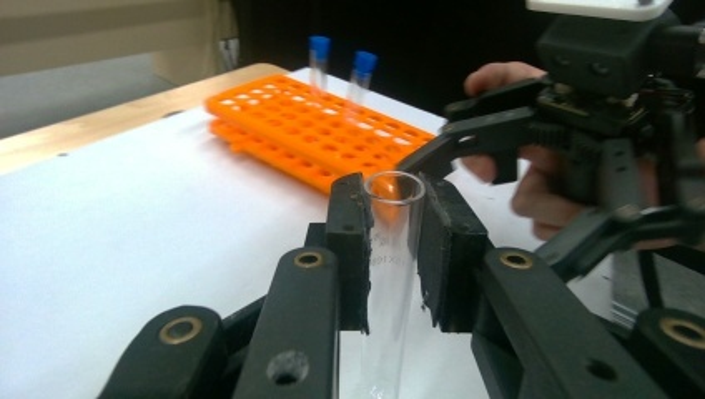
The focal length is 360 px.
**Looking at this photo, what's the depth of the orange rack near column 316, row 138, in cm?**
Roughly 35.1 centimeters from the viewpoint.

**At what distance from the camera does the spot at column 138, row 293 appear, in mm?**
247 millimeters or so.

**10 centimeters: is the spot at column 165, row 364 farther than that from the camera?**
No.

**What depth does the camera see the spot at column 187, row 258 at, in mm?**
Somewhere near 276 millimeters.

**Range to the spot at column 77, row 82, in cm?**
About 185.6 centimeters.

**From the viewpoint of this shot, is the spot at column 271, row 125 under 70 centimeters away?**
Yes.

